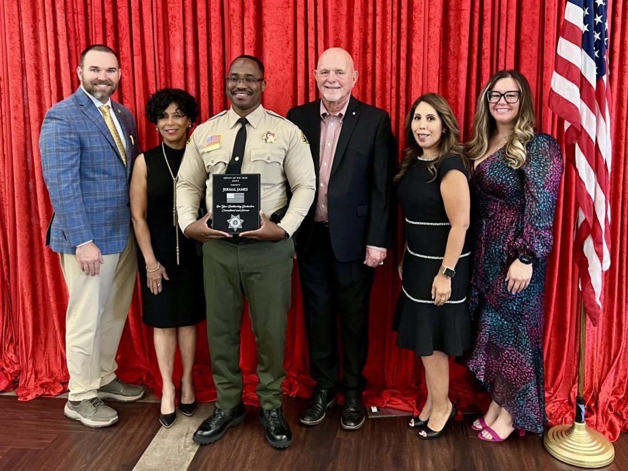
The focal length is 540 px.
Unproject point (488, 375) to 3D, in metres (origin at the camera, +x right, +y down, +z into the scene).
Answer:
(0.79, 0.63, 2.45)

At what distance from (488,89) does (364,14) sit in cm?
82

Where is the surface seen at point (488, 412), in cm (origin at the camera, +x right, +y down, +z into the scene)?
(82, 84, 257)

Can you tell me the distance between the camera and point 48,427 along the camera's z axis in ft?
8.63

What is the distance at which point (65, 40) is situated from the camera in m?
2.88

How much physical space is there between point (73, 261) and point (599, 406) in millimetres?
2633

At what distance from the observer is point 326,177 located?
8.24 ft

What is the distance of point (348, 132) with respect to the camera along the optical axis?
2468 millimetres

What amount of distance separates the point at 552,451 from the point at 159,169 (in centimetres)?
215

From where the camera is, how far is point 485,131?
2.36 metres

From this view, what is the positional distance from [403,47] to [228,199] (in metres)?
1.24

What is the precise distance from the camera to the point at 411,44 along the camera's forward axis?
2.73 metres

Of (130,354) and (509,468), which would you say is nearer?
(509,468)

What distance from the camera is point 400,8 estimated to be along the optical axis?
2726 millimetres

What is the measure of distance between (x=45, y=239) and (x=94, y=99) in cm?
88

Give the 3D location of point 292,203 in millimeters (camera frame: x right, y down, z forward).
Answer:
(-92, -139, 2336)

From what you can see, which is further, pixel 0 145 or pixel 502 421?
pixel 0 145

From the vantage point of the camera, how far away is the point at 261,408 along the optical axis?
8.37ft

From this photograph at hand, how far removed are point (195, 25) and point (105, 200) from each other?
1075 mm

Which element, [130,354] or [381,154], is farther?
[130,354]

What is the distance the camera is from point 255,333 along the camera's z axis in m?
2.49
